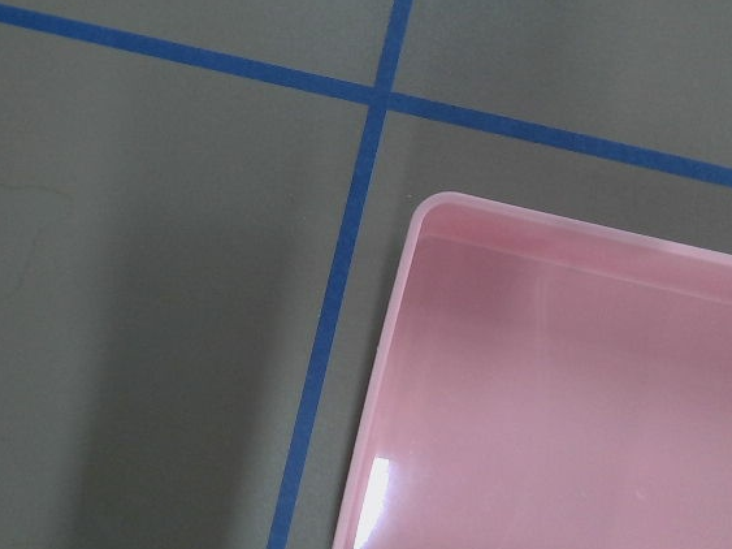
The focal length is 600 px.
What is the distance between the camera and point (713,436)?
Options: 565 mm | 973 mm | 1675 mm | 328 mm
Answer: 328 mm
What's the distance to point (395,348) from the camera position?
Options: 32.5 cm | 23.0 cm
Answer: 32.5 cm
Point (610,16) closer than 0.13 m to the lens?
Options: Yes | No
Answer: No
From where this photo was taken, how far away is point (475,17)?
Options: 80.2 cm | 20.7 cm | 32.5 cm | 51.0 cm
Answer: 32.5 cm
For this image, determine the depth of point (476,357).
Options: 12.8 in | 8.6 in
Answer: 12.8 in
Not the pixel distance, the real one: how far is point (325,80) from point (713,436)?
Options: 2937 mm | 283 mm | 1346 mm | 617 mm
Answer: 283 mm
